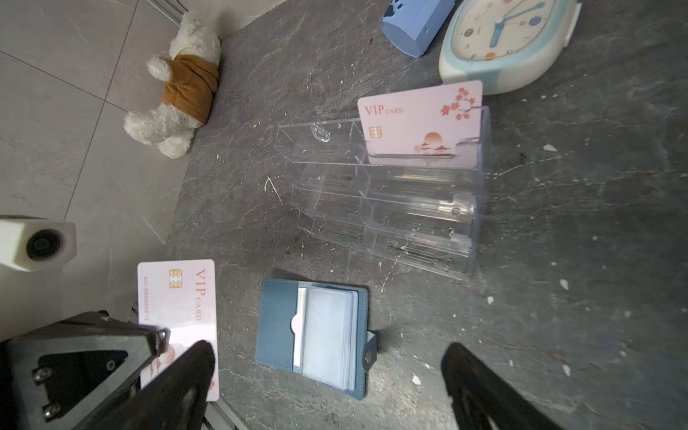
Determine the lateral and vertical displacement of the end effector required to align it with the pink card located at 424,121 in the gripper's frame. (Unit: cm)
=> Right by 7.0 cm and up by 6.6 cm
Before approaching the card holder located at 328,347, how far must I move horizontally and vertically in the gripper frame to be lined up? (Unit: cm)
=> Right by 0.1 cm and down by 16.2 cm
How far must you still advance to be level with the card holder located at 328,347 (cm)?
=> 12.2 cm
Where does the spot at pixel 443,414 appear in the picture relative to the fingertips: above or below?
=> Below
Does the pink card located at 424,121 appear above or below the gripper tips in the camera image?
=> Above
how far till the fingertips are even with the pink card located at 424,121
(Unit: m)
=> 0.120 m
